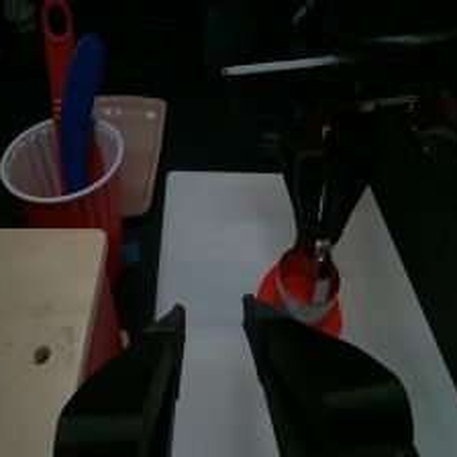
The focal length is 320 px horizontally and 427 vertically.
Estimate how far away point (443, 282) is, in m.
0.332
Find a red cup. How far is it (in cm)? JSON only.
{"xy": [29, 166], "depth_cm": 27.8}
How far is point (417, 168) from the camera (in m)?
0.439
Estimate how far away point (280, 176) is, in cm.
42.0
